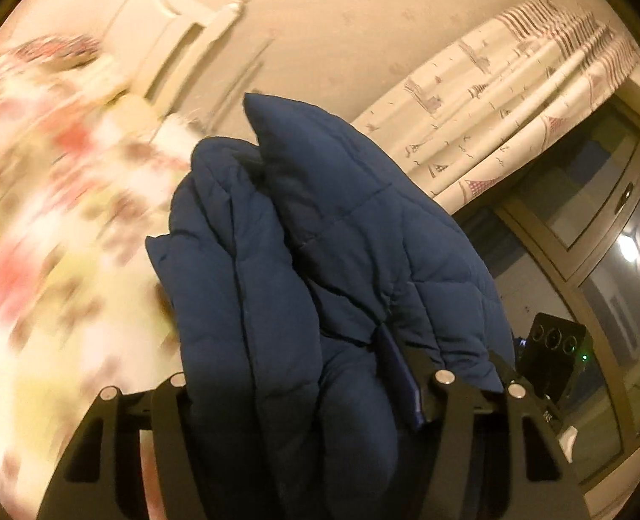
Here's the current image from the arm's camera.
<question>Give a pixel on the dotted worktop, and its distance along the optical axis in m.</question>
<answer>dotted worktop not visible</answer>
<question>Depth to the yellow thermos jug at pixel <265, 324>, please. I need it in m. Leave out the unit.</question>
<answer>no yellow thermos jug visible</answer>
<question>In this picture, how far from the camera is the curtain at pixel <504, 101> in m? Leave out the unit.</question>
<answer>0.601</answer>
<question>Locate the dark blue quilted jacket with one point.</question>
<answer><356, 237></answer>
